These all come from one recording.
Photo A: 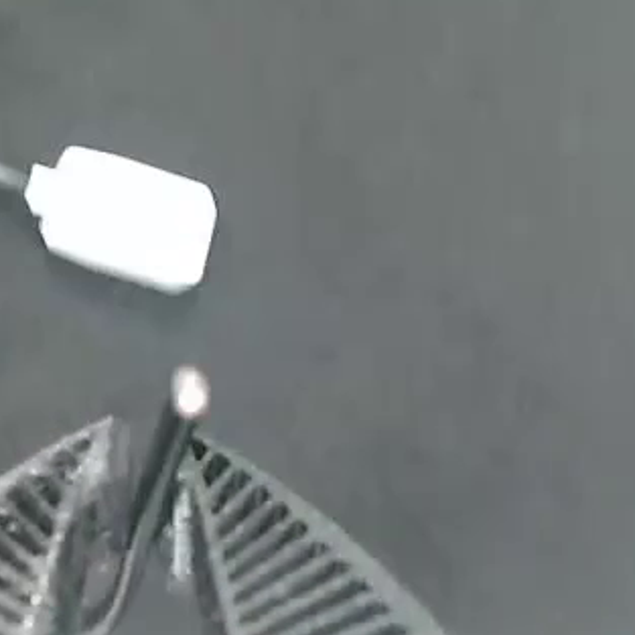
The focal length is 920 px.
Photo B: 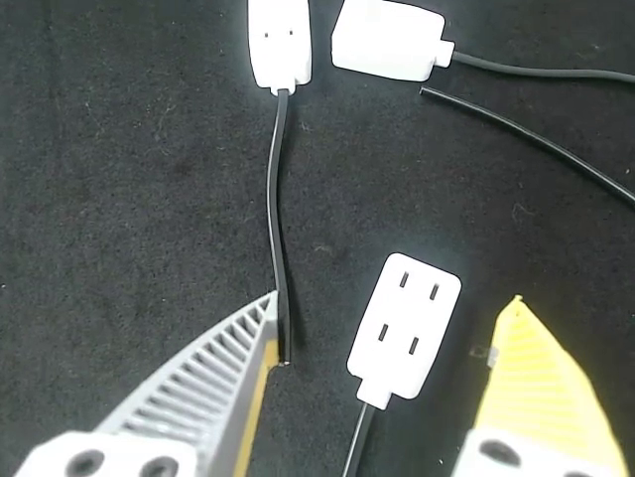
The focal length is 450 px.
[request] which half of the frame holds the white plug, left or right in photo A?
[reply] left
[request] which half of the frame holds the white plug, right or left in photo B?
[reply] right
